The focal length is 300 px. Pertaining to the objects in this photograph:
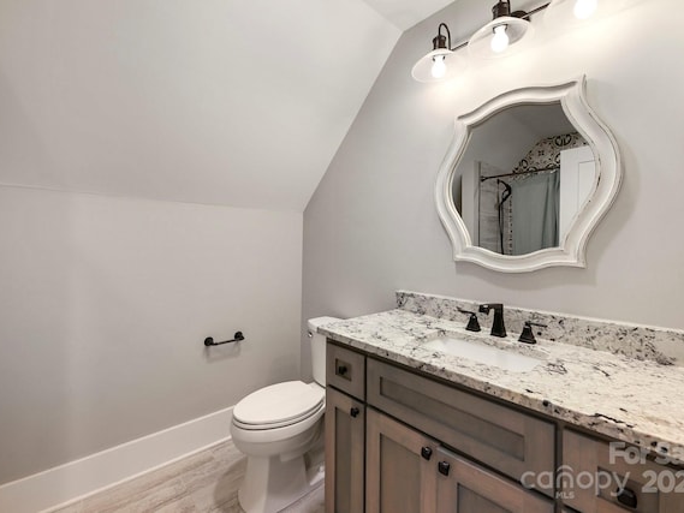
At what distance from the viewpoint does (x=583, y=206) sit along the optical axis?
1.10 meters

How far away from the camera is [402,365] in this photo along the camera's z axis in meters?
1.01

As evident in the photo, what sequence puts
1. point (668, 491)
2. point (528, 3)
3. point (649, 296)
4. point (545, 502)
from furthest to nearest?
point (528, 3), point (649, 296), point (545, 502), point (668, 491)

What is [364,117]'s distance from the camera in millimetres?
1948

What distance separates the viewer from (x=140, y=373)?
1843mm

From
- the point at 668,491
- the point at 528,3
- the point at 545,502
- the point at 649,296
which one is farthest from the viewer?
the point at 528,3

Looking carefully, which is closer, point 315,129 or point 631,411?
point 631,411

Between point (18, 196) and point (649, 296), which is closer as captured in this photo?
point (649, 296)

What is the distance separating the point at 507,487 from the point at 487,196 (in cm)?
112

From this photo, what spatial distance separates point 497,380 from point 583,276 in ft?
2.13

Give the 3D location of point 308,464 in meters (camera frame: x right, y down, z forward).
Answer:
(-0.20, 1.24, 1.80)

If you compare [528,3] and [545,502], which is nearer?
[545,502]

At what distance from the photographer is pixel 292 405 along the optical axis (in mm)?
1606

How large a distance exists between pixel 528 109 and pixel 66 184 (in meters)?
2.24

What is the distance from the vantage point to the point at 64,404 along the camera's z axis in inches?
63.9

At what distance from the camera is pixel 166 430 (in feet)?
6.33

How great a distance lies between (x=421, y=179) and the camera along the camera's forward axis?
63.6 inches

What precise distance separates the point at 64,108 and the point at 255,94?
847 millimetres

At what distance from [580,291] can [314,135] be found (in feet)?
5.48

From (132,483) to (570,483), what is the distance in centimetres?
214

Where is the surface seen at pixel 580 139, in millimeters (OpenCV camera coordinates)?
(904, -442, 1126)

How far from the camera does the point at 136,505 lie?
5.16 feet

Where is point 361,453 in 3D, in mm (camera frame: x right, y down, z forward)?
(74, 739, 1133)
